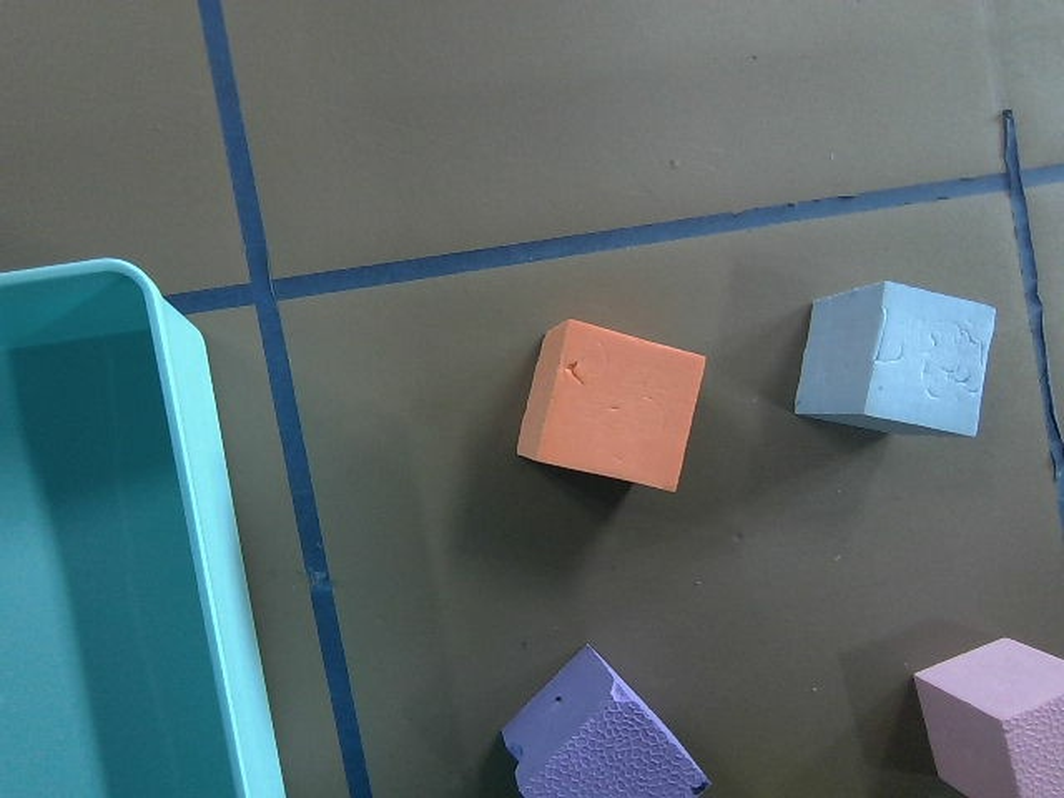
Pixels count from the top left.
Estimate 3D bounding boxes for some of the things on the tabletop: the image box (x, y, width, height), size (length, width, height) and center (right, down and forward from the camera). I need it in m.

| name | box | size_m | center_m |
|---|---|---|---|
| orange foam block | [517, 319, 188, 171] | [0.065, 0.059, 0.059] | [0.031, 0.003, 0.350] |
| light blue foam block | [795, 281, 201, 155] | [0.064, 0.062, 0.059] | [0.172, -0.016, 0.377] |

